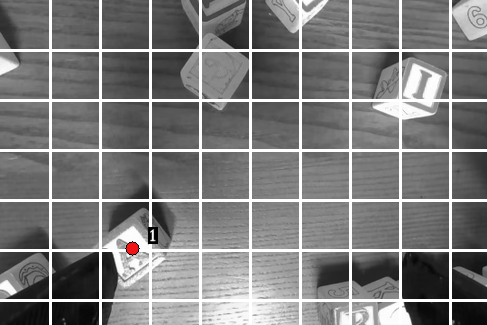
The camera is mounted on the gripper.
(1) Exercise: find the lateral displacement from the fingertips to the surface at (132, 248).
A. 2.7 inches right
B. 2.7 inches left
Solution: B
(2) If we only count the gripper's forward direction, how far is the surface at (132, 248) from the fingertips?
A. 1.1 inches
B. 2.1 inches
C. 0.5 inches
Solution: B
